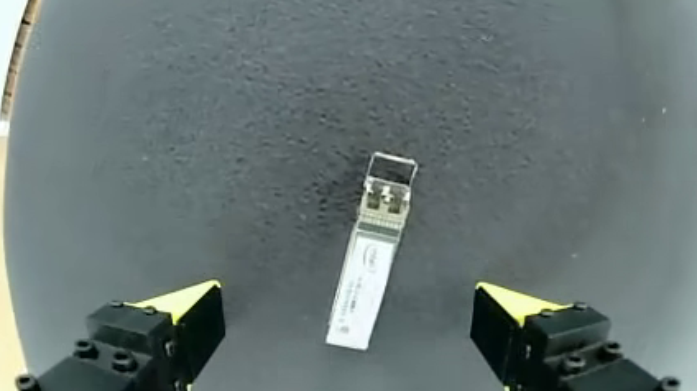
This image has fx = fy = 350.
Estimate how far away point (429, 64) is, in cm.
10.8
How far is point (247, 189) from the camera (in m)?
0.110
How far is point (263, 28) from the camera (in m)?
0.107
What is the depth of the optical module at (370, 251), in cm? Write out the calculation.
Actual size ≈ 1.5 cm
Edge pixels: (347, 246), (393, 257)
Apparent size = √((393 - 347)² + (257 - 246)²) = 47 px
Distance = focal length × actual size / apparent size = 350 × 1.5 / 47 = 11.2 cm
